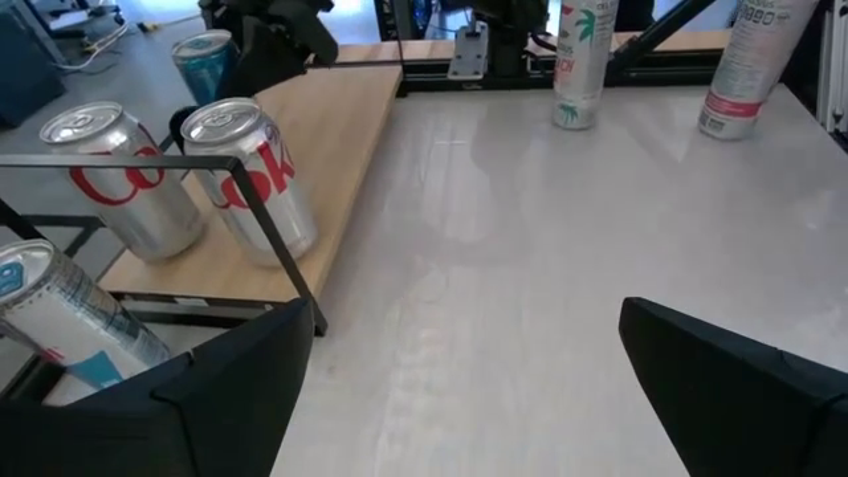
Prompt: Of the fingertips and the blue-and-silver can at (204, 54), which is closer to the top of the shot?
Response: the blue-and-silver can at (204, 54)

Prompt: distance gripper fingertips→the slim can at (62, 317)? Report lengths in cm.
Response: 28.3

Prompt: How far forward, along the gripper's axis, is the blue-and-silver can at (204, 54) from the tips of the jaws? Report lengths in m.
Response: 0.318

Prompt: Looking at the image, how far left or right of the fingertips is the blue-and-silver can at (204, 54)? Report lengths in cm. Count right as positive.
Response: -21.1

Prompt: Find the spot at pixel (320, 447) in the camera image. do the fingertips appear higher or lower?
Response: higher

